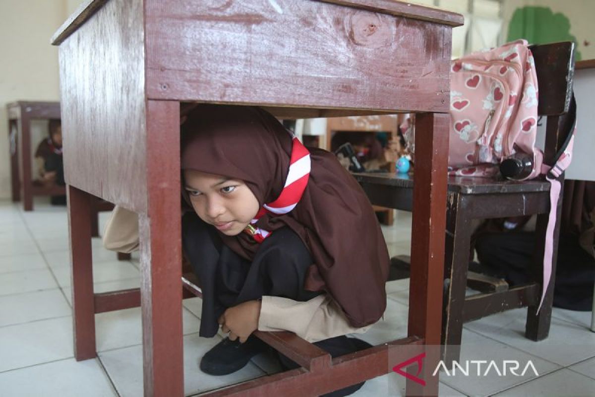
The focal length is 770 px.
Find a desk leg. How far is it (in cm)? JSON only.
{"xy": [81, 273], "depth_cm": 204.0}
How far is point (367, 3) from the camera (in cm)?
160.1
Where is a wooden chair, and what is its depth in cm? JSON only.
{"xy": [496, 206], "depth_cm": 203.3}
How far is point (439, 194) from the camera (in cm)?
179.2
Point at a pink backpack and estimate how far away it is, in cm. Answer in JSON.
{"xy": [501, 121], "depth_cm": 213.9}
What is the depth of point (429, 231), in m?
1.795
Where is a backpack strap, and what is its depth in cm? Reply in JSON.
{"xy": [555, 192], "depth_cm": 216.6}
